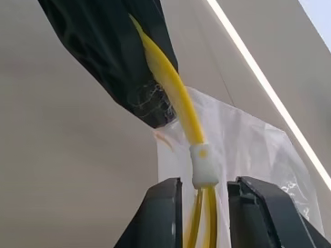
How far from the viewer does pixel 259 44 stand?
47.5 cm

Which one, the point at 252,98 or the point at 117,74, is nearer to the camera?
the point at 117,74

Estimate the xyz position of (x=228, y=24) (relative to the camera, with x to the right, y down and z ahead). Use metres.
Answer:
(0.078, -0.122, 0.451)

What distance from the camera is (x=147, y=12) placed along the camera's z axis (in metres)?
0.110

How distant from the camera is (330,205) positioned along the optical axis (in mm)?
344

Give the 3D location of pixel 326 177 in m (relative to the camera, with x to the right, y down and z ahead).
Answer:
(0.172, 0.057, 0.372)

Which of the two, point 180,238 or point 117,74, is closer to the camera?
point 180,238

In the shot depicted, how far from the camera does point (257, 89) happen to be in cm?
39.3

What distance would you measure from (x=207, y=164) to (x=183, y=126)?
0.042ft

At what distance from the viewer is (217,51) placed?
1.276 ft

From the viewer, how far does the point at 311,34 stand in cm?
68.0

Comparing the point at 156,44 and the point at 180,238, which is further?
the point at 156,44

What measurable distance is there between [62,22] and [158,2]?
31 millimetres

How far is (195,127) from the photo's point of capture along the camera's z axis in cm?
9.4

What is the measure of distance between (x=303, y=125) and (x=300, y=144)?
3.8cm

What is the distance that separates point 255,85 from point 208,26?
85mm

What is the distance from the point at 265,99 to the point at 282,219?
33.8 centimetres

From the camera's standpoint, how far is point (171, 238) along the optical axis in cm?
6.6

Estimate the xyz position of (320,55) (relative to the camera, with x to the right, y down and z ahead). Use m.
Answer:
(0.278, -0.123, 0.643)

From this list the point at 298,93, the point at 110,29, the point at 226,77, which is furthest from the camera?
the point at 298,93

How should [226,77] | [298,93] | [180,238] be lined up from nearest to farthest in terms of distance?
[180,238] < [226,77] < [298,93]

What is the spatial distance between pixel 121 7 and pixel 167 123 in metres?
0.040

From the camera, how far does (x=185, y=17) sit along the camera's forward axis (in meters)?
0.389
